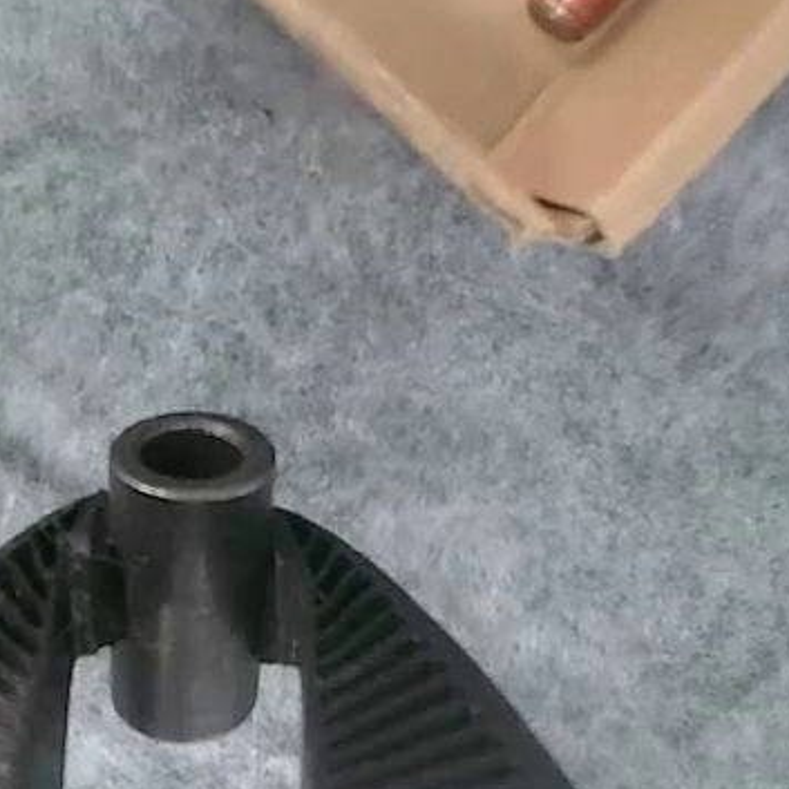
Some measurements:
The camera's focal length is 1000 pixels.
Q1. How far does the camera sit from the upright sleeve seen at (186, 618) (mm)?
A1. 114 mm

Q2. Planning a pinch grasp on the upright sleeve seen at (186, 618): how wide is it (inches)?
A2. 1.1 in

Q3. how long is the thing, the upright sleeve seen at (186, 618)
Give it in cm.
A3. 3.9 cm

